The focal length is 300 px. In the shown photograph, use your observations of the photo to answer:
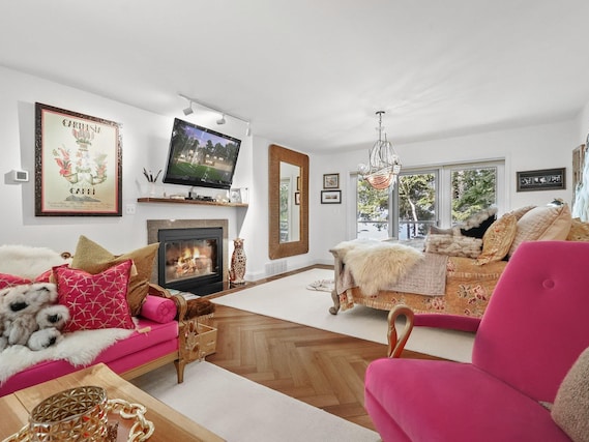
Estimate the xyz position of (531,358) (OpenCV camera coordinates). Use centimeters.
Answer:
(93, 54, 119)

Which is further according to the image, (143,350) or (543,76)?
(543,76)

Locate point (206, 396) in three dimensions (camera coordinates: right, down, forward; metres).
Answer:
(-0.53, 1.06, 1.79)

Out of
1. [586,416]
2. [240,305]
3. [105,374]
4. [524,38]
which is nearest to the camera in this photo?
[586,416]

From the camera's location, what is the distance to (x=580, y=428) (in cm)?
76

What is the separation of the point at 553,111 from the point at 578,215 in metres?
1.70

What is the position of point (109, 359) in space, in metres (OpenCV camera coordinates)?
(-0.98, 0.73, 1.56)

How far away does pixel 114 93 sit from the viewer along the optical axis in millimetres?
3248

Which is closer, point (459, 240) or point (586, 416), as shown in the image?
point (586, 416)

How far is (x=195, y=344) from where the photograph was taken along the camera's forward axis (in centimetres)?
208

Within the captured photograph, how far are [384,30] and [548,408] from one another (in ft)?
7.85

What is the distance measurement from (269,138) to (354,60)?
2.88m

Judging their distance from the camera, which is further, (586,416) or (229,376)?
(229,376)

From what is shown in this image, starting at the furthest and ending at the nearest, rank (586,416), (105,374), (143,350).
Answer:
(143,350) > (105,374) > (586,416)

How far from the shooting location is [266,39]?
7.63 ft

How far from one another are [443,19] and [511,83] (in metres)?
1.60

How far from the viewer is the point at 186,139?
3.86 meters

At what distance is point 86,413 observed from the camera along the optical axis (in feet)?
2.38

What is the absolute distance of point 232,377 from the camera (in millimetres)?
2007

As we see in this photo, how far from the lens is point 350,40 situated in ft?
7.73

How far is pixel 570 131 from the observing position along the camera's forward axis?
4501 millimetres

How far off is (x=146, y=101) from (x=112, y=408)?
11.3ft

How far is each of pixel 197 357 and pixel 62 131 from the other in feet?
8.56
